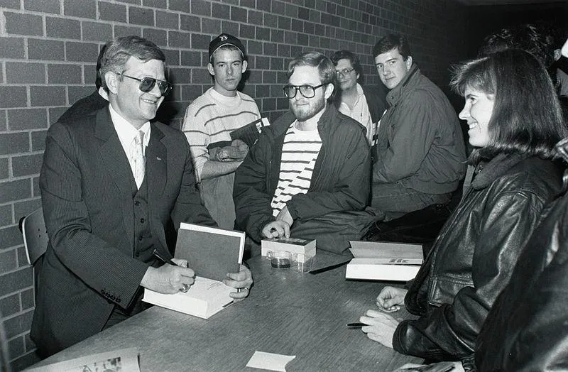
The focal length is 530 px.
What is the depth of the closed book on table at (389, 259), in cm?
221.5
